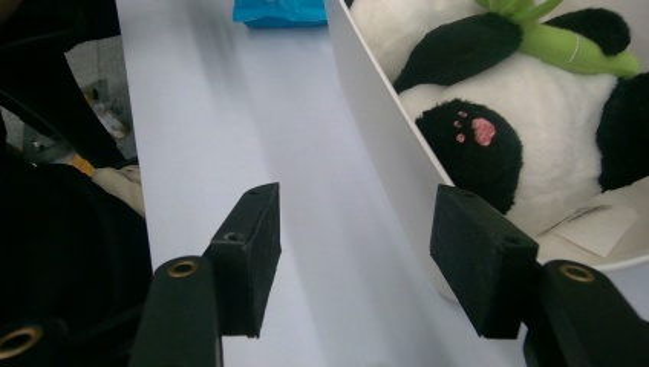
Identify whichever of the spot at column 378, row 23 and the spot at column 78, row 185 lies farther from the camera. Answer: The spot at column 78, row 185, it's more distant.
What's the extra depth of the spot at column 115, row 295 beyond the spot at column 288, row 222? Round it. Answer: It's 0.07 m farther away.
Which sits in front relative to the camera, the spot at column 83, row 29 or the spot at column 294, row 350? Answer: Looks like the spot at column 294, row 350.
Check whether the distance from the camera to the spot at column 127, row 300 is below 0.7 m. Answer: Yep.
